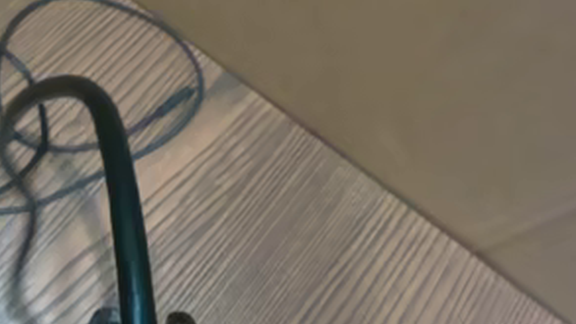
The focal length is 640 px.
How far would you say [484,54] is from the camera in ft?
1.24

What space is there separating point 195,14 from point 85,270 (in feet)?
0.71

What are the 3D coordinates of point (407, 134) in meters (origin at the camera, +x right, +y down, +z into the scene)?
(0.081, -0.020, 0.470)

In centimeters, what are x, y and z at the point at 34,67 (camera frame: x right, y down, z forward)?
(-20.9, -7.7, 49.9)

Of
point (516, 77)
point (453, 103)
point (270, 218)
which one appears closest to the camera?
point (516, 77)

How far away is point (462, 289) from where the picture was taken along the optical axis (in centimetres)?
52.4

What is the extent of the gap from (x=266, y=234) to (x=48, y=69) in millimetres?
223

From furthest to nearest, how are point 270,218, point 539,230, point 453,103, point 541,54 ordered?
1. point 270,218
2. point 539,230
3. point 453,103
4. point 541,54

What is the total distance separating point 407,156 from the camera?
0.49m

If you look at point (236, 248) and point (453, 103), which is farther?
point (236, 248)

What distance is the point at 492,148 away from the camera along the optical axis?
0.43 meters

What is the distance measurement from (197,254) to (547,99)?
0.831 ft

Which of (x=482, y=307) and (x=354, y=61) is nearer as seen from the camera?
(x=354, y=61)

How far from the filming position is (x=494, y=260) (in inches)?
20.66

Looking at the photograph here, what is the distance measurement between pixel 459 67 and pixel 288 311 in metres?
0.21

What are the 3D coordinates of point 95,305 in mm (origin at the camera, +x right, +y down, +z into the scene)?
(-138, 104, 450)

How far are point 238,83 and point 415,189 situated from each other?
0.532 ft

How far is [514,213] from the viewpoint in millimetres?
469

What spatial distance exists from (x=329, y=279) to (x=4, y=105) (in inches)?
11.31

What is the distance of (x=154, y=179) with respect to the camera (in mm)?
492

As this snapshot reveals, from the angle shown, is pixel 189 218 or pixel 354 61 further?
pixel 189 218

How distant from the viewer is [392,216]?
531 millimetres

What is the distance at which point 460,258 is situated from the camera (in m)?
0.53
